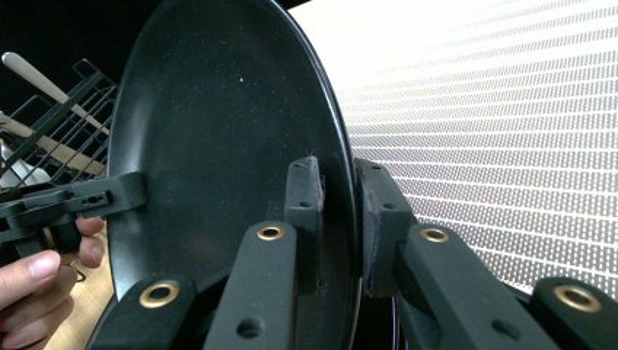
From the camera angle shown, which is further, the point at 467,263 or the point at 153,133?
the point at 153,133

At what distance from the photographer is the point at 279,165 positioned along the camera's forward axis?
14.1 cm

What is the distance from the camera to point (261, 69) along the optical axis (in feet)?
0.463

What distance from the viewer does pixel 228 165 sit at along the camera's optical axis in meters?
0.172

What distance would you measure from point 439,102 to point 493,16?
99 mm

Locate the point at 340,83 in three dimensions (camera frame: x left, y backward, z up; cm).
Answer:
(-3.2, -32.2, 9.3)

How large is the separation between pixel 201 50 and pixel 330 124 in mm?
111

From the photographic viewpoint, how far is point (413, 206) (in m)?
0.189

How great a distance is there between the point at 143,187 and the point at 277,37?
157 mm

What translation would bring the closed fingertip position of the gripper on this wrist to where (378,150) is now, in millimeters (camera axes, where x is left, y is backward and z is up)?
(-42, -120, 24)

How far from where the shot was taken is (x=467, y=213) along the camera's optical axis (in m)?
0.168

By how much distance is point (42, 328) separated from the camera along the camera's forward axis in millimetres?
209

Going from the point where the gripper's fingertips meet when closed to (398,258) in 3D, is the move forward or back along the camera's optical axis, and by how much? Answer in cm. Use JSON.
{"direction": "back", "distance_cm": 3.8}

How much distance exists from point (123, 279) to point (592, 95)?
31.4cm

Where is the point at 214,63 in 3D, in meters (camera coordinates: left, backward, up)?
(0.050, -0.169, 0.060)

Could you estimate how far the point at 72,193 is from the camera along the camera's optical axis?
0.679ft

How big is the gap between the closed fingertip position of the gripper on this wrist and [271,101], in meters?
0.054

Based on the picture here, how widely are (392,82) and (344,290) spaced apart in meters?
0.225

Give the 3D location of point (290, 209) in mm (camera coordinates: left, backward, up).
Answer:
(4, -75, -8)

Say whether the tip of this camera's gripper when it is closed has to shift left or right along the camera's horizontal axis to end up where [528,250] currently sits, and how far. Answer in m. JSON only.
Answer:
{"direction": "right", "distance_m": 0.091}

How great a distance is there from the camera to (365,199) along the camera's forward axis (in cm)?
8.5

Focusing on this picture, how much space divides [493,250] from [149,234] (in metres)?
0.210

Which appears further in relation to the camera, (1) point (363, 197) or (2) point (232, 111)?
(2) point (232, 111)

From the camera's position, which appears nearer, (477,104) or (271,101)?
(271,101)

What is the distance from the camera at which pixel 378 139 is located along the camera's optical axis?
0.241 m

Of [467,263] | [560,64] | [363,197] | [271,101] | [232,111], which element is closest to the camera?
[467,263]

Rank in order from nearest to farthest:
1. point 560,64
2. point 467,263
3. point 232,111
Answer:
point 467,263, point 232,111, point 560,64
